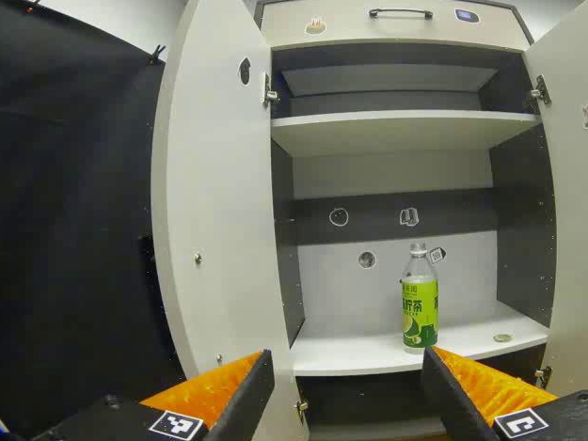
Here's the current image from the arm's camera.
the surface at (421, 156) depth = 63.8 cm
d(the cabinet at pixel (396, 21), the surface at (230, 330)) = 57.8 cm
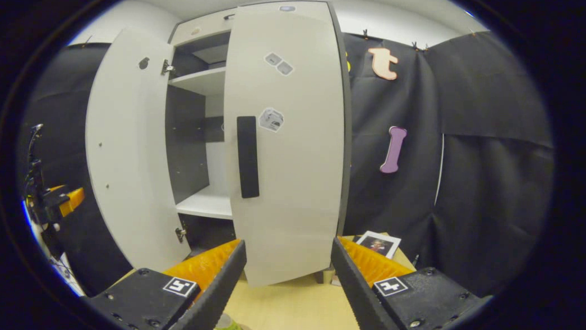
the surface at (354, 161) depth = 89.3 cm
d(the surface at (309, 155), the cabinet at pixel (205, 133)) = 49.6 cm
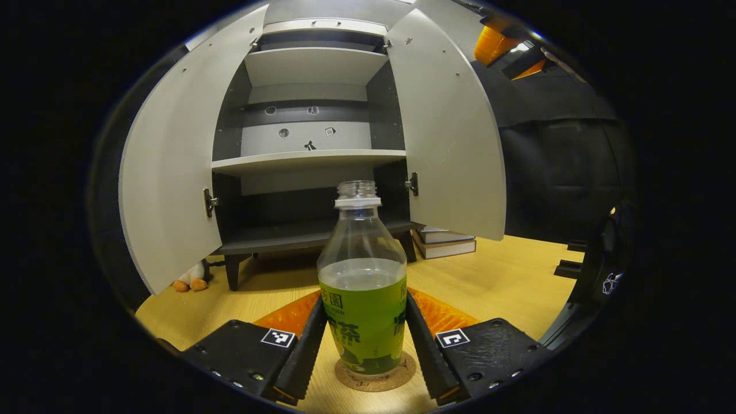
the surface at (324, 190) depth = 59.7 cm
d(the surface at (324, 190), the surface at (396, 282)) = 53.9 cm
